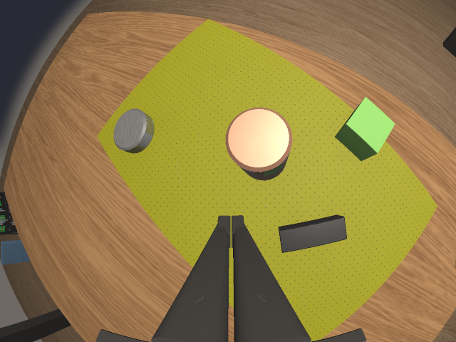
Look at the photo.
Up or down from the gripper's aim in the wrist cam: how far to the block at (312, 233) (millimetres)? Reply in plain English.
From the hand camera's perspective, the block at (312, 233) is offset from the gripper centerline by 89 mm down.
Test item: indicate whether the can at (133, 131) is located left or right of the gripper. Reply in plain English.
Relative to the gripper, the can at (133, 131) is on the left.
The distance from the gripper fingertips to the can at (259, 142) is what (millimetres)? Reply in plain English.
From the fingertips, the distance to the can at (259, 142) comes to 112 mm.
